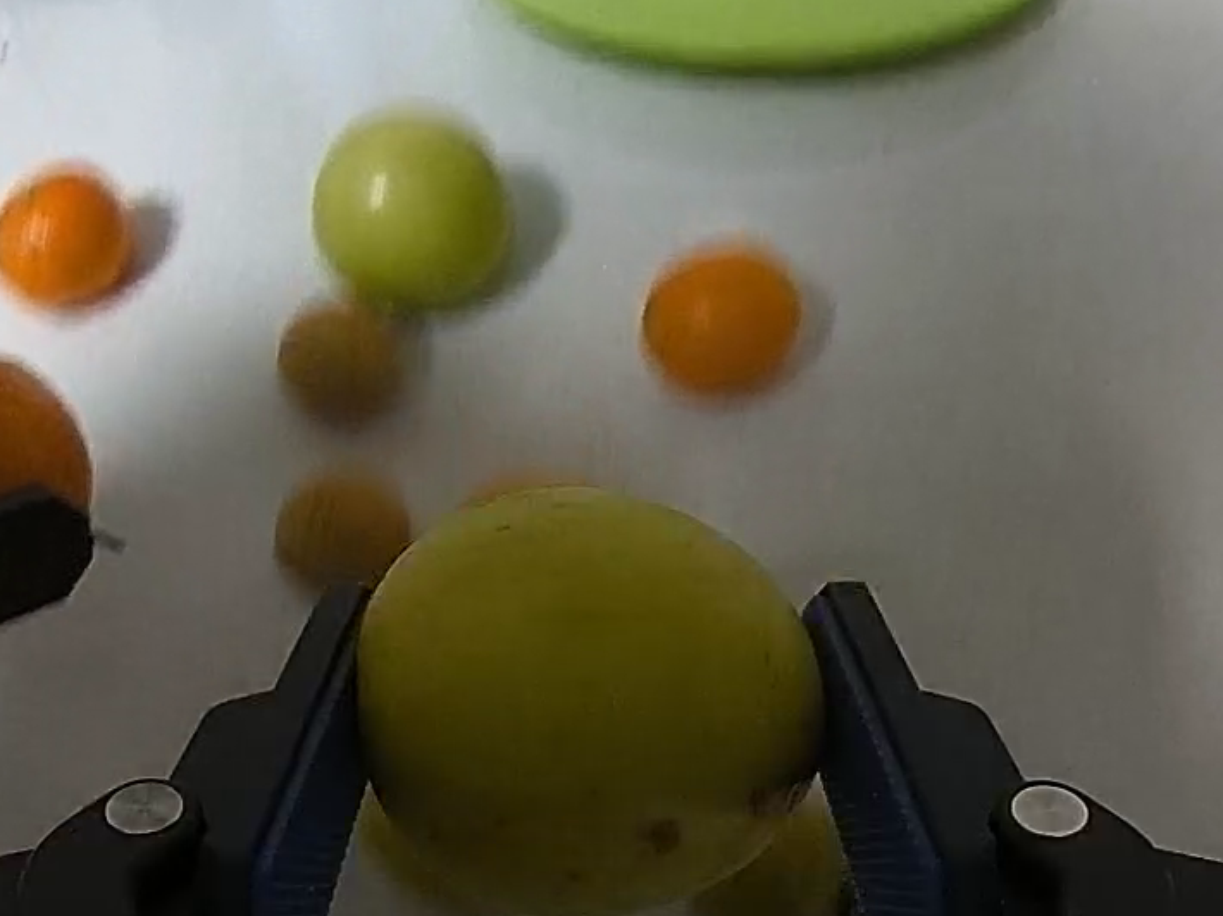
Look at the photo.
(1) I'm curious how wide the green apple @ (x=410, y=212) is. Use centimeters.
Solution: around 4.6 cm
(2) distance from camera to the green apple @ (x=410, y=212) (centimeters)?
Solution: around 23.5 cm
